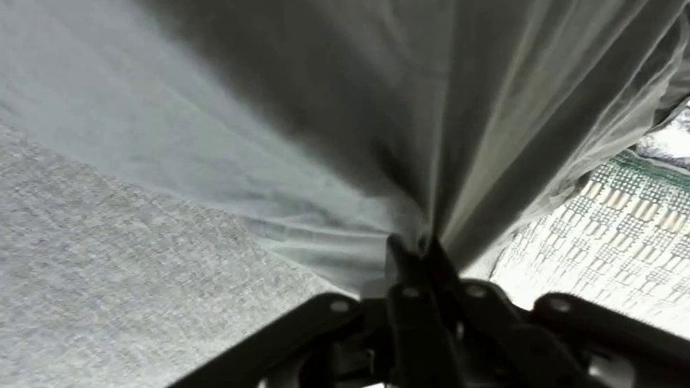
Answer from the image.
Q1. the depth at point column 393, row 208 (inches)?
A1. 6.5

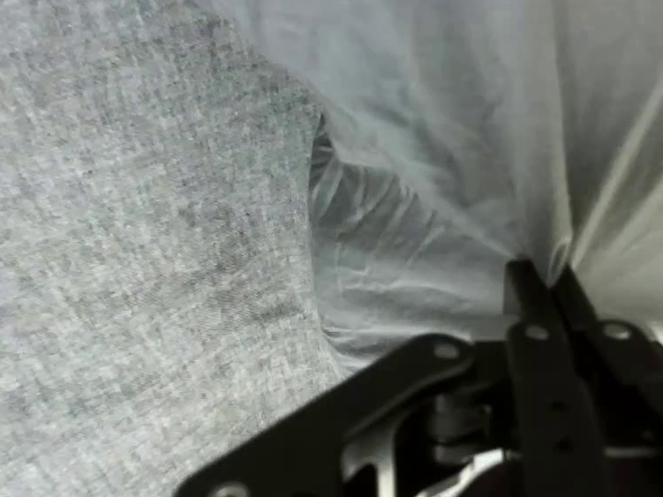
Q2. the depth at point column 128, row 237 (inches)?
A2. 11.8

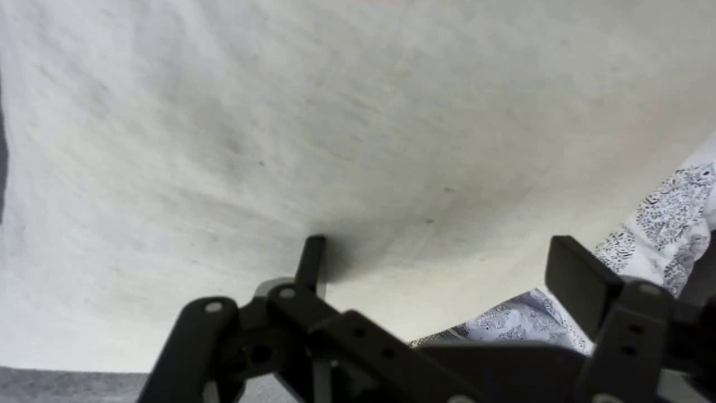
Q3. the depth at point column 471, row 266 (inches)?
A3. 8.0

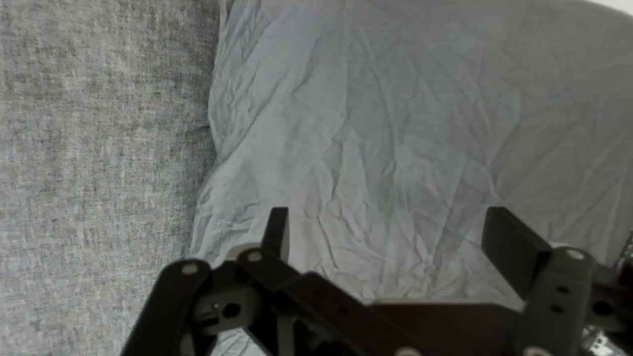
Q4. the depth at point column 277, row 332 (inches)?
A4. 3.9

